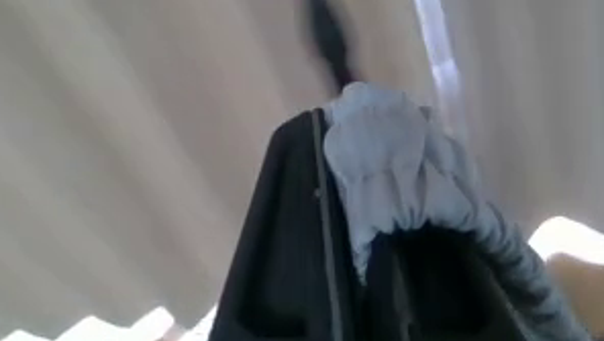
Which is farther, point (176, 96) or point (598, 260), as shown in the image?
point (598, 260)

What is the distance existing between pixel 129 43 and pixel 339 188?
30.64 inches

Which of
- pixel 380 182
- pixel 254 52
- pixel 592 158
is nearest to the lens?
pixel 380 182

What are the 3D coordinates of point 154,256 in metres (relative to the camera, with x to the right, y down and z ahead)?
(-0.259, 0.146, 1.169)

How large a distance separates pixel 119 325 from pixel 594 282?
0.887 m

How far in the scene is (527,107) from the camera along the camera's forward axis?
97.3 centimetres

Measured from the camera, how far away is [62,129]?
939mm

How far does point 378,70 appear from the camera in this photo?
2.980 ft

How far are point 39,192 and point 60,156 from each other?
0.087m

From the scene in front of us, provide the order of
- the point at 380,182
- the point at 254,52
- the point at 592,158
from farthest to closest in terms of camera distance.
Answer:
the point at 592,158
the point at 254,52
the point at 380,182

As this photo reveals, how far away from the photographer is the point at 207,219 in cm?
109.9

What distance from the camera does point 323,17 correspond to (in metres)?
0.502

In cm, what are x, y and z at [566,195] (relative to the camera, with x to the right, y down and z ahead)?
(43.3, 3.8, 112.0)

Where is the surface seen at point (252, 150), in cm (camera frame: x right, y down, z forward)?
(-7.6, -3.3, 99.9)

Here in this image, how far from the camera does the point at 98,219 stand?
3.536 feet

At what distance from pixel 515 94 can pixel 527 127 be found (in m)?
0.074

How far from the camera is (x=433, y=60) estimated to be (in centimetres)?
88.5

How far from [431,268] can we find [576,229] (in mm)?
1195

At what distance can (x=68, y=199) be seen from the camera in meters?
1.032

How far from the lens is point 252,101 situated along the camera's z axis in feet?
3.013

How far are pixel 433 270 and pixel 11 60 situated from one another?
33.96 inches

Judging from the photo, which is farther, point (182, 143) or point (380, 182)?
point (182, 143)

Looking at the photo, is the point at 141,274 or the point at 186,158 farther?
the point at 141,274
